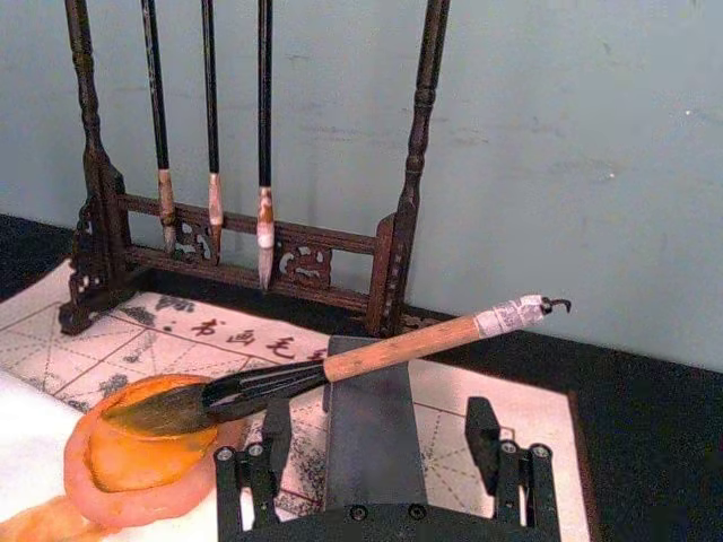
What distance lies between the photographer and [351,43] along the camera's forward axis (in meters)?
0.378

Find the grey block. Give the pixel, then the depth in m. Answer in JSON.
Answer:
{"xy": [372, 435], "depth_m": 0.211}

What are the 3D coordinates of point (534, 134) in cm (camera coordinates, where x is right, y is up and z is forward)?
(14.5, 11.2, 36.4)

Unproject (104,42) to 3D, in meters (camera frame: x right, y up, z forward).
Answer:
(-0.259, 0.234, 0.449)

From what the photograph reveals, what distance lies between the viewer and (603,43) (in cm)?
32.5

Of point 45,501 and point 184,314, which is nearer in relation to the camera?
point 45,501

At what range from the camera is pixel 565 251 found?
394 millimetres

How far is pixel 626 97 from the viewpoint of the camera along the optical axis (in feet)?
1.096

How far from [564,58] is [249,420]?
13.74 inches

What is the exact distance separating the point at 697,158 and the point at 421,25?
0.237 meters

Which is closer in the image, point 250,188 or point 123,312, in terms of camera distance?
point 123,312

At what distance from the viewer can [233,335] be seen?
37.7 cm

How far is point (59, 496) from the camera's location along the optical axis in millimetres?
229

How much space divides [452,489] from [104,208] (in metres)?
0.332

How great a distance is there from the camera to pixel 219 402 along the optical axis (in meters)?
0.238

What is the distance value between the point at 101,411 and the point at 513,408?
27.2cm

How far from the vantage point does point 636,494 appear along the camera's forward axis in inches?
10.44

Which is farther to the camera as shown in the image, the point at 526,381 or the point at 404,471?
the point at 526,381
